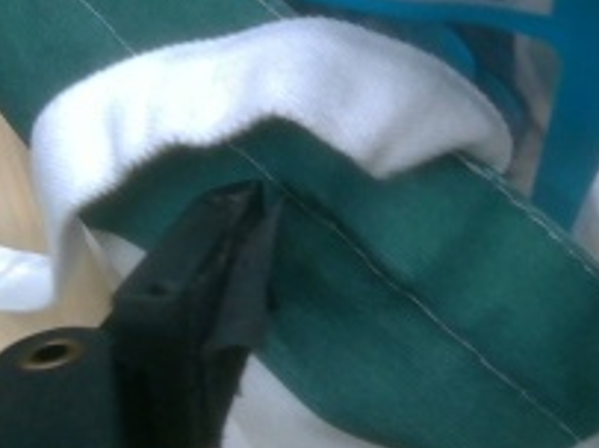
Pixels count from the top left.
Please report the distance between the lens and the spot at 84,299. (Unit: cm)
25.3 centimetres

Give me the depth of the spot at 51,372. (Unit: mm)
71 millimetres

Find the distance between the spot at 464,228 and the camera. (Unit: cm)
13.7 centimetres

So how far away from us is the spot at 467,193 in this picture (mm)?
137 millimetres

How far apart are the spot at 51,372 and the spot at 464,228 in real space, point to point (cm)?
9.2 centimetres

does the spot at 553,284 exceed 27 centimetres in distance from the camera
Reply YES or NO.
NO

